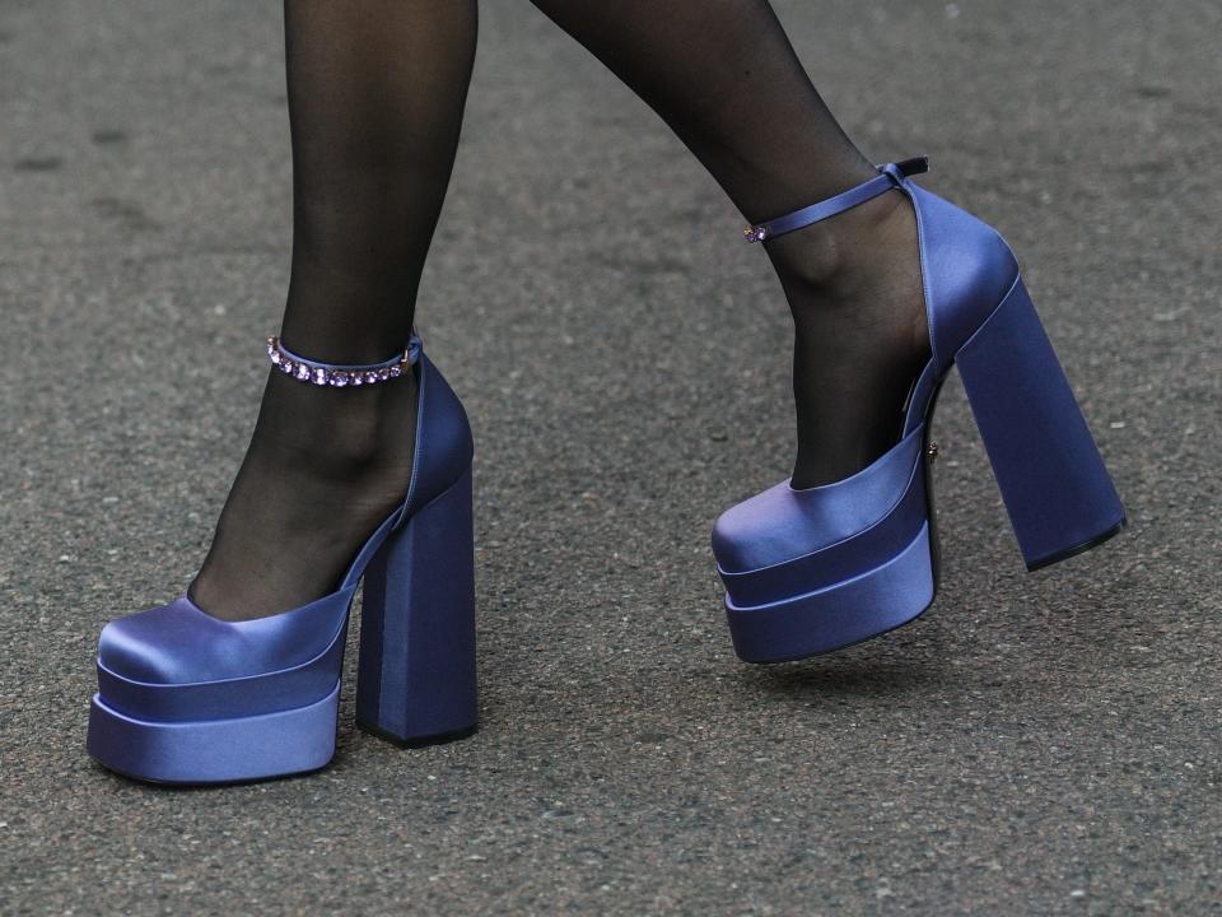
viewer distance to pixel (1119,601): 1.6 m
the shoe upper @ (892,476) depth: 1.5 m
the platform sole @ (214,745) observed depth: 1.4 m
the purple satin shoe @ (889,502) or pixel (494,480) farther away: pixel (494,480)
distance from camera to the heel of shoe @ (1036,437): 1.5 m
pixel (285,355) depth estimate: 1.4 m
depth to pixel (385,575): 1.5 m
